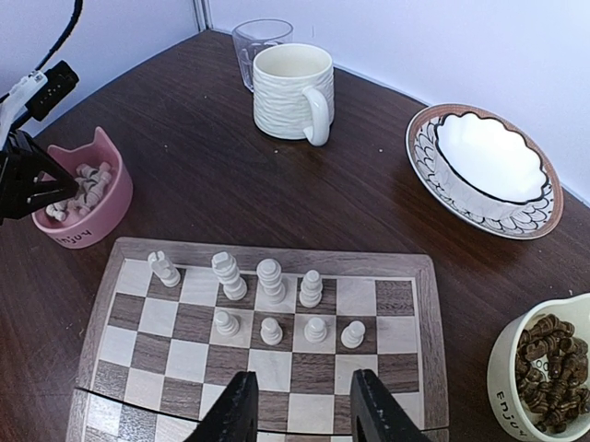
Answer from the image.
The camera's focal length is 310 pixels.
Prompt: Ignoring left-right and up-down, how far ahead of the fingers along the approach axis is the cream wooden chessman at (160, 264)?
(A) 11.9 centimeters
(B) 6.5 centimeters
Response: A

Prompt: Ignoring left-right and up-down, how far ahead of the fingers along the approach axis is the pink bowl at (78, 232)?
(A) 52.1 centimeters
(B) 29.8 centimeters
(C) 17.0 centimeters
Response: C

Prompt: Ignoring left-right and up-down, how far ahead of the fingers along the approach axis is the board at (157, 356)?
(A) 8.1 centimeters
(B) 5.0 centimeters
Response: A

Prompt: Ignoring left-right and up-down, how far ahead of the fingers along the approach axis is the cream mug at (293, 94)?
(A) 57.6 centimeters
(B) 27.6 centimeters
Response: B

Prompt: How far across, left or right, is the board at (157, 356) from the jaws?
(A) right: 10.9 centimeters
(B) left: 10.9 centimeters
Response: B

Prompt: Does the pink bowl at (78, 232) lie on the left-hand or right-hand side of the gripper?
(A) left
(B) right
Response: A

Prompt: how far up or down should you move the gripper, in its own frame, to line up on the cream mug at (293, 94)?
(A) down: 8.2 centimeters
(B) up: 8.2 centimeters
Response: B

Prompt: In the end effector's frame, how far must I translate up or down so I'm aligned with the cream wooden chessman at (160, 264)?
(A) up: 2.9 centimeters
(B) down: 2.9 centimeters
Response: B

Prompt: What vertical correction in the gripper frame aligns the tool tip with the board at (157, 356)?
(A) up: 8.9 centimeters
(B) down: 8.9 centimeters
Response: B

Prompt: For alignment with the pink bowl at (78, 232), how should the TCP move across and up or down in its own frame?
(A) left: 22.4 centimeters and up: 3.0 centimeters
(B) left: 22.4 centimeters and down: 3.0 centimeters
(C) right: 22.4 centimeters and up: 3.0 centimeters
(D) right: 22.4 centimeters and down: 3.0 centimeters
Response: B

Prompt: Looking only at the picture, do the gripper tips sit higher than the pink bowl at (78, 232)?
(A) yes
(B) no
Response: B

